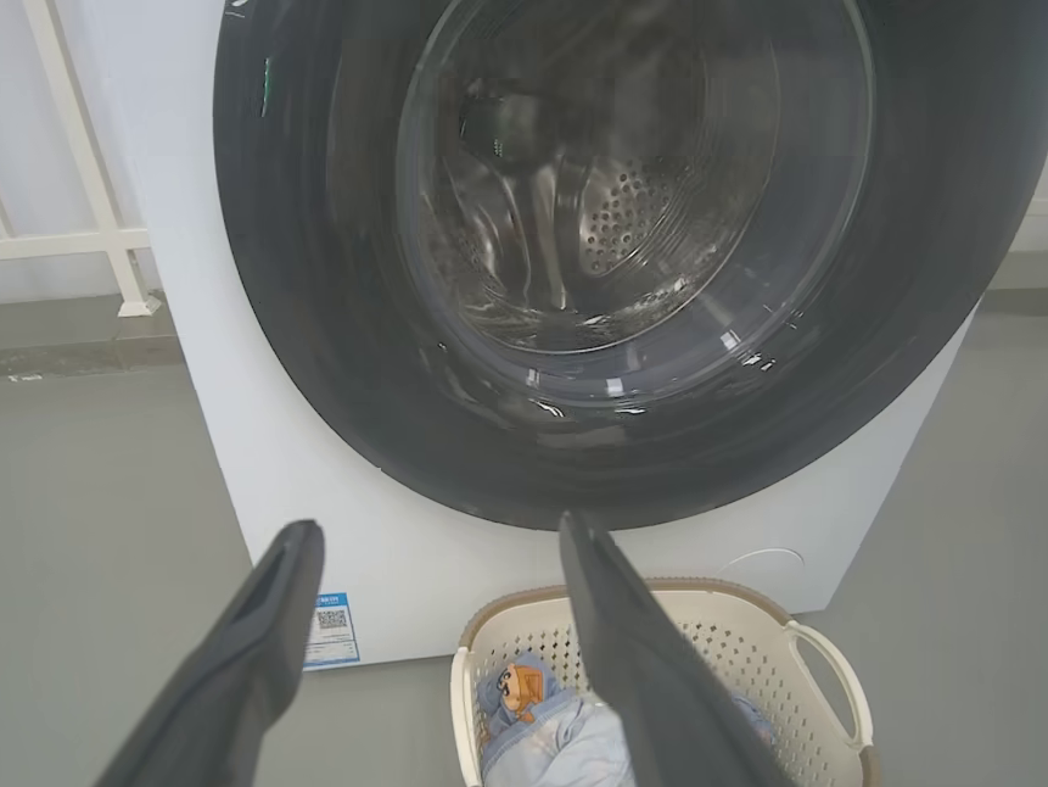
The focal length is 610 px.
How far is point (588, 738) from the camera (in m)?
0.453
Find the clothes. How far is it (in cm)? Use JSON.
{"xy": [551, 766], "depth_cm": 44.7}
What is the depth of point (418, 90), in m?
0.331
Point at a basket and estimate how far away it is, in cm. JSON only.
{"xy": [830, 719], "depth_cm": 43.9}
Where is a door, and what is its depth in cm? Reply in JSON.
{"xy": [313, 305], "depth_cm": 35.7}
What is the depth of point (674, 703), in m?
0.072
